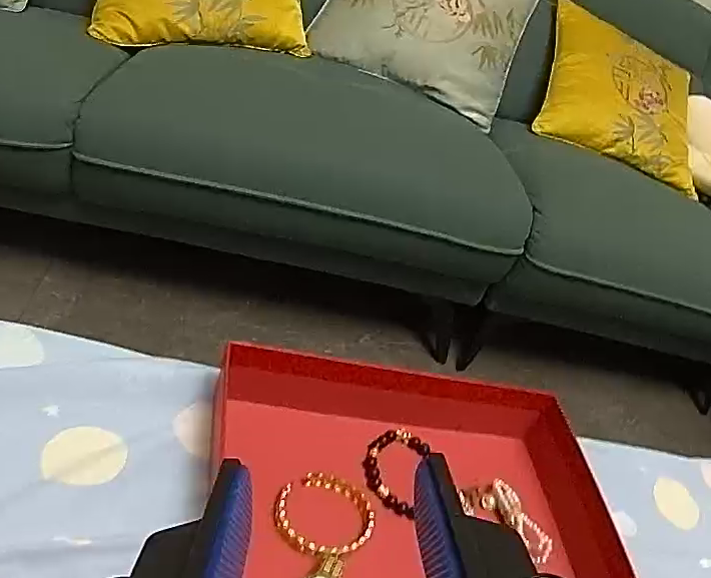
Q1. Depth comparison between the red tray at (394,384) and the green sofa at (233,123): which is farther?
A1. green sofa

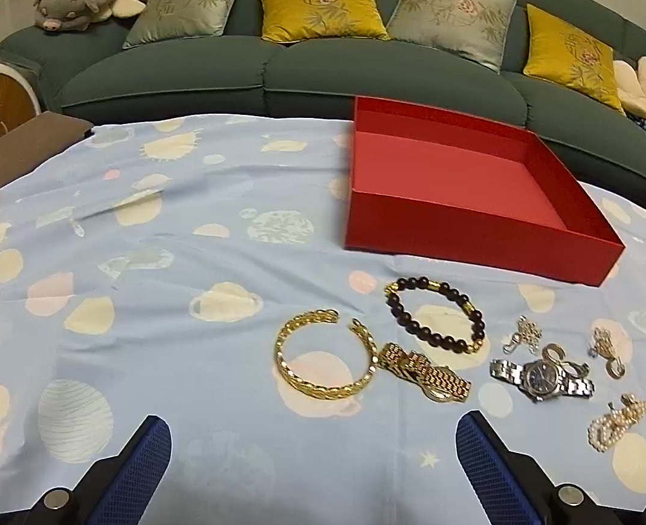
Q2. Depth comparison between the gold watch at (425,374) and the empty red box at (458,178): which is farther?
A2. empty red box

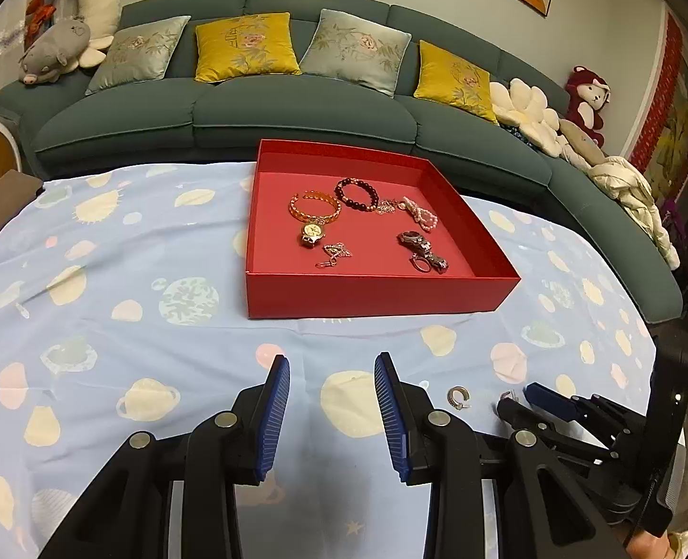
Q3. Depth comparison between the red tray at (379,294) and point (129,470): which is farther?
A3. red tray at (379,294)

